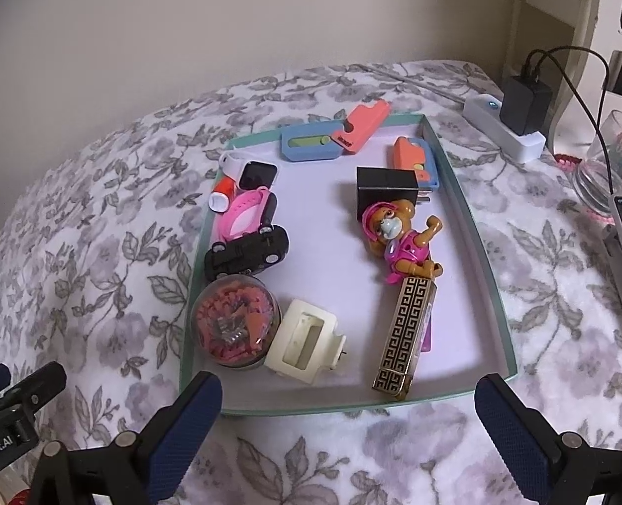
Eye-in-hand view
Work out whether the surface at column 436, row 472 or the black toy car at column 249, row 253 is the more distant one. The black toy car at column 249, row 253
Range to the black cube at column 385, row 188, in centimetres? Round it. 24 cm
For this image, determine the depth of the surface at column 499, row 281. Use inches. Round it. 9 in
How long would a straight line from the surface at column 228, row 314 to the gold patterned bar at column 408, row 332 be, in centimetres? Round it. 13 cm
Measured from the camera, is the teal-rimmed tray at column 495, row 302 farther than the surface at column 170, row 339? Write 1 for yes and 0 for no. 0
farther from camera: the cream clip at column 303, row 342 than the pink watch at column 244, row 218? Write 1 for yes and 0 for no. 0
